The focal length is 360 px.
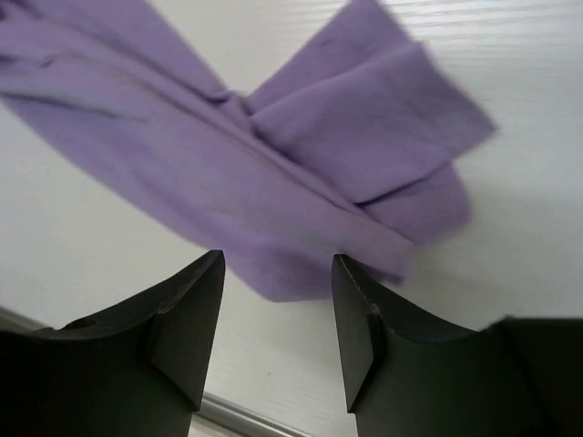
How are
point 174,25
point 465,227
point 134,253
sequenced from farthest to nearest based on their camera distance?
1. point 134,253
2. point 174,25
3. point 465,227

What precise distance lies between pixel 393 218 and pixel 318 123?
0.199 ft

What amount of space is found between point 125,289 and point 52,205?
9.5 cm

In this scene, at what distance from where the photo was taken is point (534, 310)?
17.2 cm

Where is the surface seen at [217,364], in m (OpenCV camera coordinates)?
(-0.057, 0.107, 0.270)

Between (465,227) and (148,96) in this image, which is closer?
(465,227)

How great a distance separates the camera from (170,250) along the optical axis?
256mm

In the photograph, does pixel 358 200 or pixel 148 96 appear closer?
pixel 358 200

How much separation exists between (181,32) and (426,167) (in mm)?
159

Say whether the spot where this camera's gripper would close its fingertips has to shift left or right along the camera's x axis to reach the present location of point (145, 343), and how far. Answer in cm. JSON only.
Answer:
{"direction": "left", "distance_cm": 2.6}

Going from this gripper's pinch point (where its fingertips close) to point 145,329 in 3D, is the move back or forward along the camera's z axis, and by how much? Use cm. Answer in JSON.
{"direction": "back", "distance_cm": 7.2}

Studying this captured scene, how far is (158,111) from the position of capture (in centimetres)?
20.8

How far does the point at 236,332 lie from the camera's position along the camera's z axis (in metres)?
0.25

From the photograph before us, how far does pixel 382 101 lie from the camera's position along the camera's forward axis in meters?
0.16

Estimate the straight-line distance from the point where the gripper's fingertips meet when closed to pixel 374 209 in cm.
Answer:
6.4

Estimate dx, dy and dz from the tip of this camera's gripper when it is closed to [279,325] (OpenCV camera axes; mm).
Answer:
(-2, 51, 86)

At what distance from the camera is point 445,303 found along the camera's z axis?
189mm

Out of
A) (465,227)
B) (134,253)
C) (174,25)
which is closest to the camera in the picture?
(465,227)

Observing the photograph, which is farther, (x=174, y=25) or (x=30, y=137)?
(x=30, y=137)

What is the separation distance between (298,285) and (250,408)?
122 millimetres

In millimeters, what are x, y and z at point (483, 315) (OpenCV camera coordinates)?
(99, 47, 182)

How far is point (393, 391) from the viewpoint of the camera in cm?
7.1

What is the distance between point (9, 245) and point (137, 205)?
190mm

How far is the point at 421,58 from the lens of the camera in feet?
0.49

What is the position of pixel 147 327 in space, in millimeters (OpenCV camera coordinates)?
(-32, 23, 79)

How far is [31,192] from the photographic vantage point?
0.988ft

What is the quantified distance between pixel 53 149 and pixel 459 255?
0.30m
